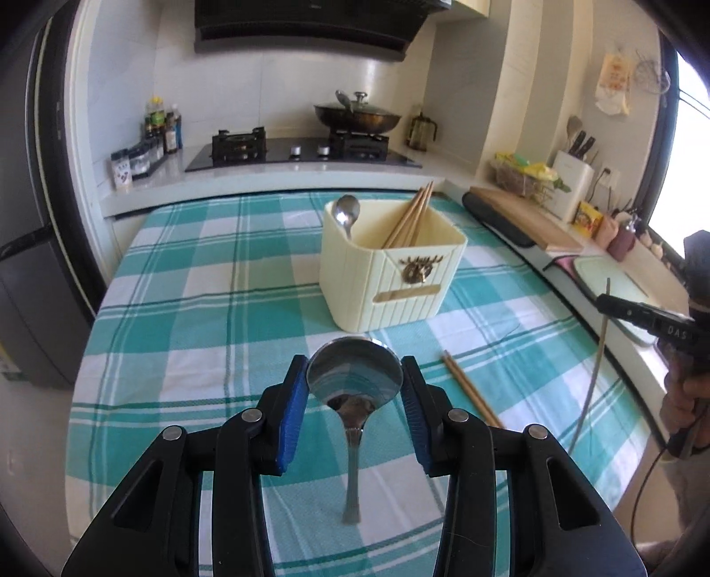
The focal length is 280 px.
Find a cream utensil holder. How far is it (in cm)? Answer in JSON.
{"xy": [371, 287], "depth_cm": 29.5}
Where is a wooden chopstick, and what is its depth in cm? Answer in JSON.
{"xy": [467, 383], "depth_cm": 30.0}
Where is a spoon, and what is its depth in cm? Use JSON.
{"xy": [346, 209], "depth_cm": 34.6}
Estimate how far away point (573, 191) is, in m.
0.68
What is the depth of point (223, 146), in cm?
70.6
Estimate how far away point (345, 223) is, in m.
0.35
